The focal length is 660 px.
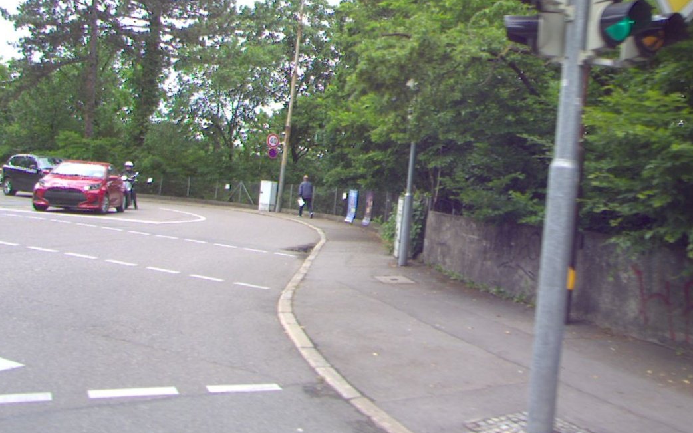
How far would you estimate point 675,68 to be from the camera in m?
6.06

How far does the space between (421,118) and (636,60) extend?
608 cm

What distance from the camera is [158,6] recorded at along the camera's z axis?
1388 inches

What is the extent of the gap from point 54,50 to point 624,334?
149 ft

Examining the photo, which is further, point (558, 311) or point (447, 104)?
point (447, 104)

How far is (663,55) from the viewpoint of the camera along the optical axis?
12.2ft

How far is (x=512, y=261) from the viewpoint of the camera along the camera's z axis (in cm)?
901

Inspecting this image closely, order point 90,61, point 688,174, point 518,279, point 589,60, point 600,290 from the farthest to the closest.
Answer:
point 90,61
point 518,279
point 600,290
point 688,174
point 589,60

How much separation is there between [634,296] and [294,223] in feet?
60.4

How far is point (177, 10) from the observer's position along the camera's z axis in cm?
4177

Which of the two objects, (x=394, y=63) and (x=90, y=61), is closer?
(x=394, y=63)

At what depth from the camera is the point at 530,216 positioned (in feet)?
29.0

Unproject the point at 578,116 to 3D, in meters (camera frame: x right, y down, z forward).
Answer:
(1.43, -0.60, 3.90)

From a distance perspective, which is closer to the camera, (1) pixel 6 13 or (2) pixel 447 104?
(2) pixel 447 104

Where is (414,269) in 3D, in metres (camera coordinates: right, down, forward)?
(1.24, 0.91, 11.64)

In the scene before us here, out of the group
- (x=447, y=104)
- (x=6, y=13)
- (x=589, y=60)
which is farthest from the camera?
(x=6, y=13)

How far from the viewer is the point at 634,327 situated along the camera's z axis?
6.80m

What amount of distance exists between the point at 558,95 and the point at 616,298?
12.6 feet

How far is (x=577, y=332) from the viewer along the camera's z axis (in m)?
7.04

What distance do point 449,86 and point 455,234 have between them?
94.3 inches

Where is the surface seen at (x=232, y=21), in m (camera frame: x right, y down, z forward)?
(-5.50, -9.28, 33.44)

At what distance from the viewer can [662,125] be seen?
5546mm

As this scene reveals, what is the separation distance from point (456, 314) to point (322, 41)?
3060cm
